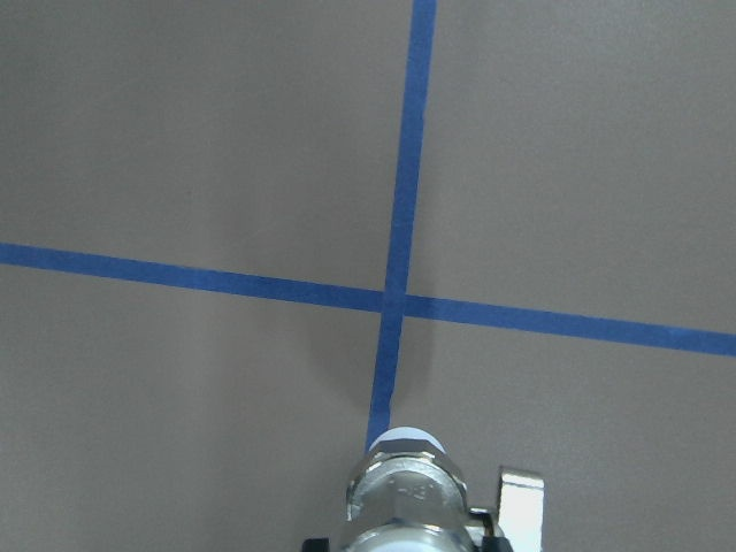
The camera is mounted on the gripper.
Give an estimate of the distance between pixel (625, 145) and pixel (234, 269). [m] 0.170
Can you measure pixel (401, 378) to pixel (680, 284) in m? 0.122
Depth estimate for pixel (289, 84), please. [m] 0.220
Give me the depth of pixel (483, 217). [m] 0.222
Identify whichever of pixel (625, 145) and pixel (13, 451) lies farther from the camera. pixel (13, 451)
